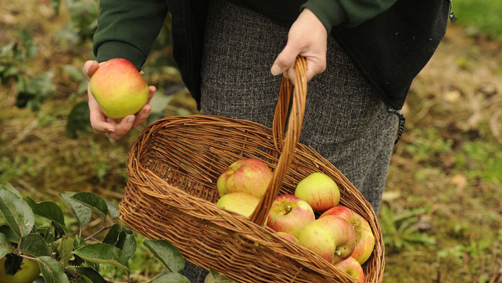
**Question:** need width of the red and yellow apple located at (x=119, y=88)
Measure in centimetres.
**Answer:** 9.1

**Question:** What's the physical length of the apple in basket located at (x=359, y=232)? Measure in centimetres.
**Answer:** 8.9

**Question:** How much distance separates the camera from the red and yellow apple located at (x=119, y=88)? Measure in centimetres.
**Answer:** 115.8

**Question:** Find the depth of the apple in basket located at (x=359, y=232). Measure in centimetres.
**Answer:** 115.1

